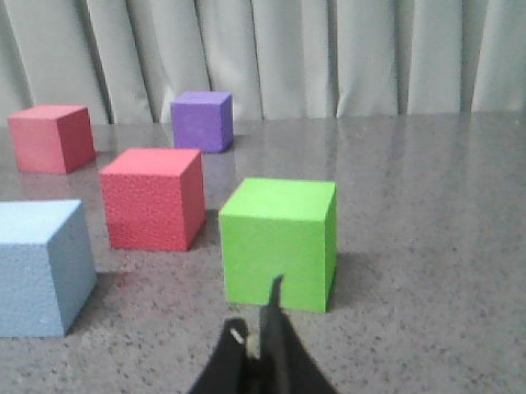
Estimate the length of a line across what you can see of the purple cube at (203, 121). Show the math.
Physical size ≈ 7.0 cm
Edge pixels: (172, 121), (232, 121)
Size in the image = 232 - 172 = 60 px
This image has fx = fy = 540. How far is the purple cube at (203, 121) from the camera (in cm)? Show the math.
Depth = focal length * physical size / size in the image = 540 * 7.0 / 60 = 63.0 cm
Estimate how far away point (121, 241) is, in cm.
40.5
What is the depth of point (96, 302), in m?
0.34
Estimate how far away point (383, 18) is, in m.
0.70
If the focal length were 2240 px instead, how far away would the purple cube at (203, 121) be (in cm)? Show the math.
Depth = focal length * physical size / size in the image = 2240 * 7.0 / 60 = 261.3 cm
